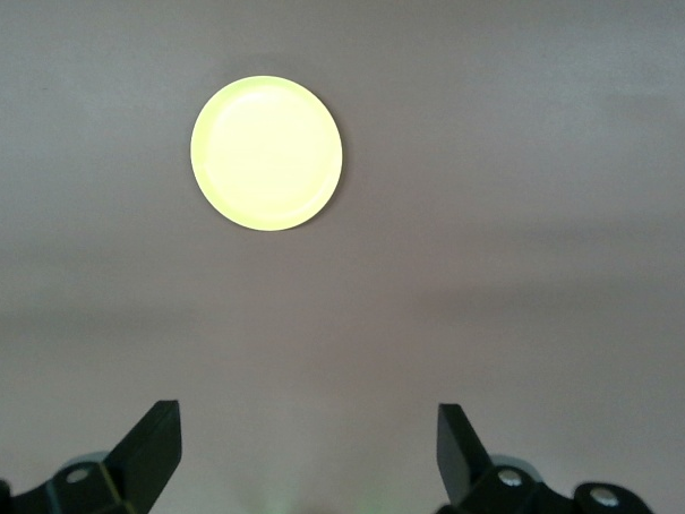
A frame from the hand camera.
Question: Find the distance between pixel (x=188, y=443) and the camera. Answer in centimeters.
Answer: 65.6 cm.

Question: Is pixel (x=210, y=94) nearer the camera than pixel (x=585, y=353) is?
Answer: Yes.

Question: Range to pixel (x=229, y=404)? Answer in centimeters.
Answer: 64.0 cm.

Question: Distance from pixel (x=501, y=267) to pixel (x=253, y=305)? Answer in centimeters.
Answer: 33.8 cm.

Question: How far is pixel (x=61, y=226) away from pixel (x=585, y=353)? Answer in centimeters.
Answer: 73.8 cm.

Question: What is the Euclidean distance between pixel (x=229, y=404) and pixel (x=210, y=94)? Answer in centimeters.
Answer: 42.9 cm.

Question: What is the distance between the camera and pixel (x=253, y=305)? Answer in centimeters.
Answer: 60.0 cm.

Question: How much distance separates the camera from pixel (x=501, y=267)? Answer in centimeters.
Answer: 58.4 cm.

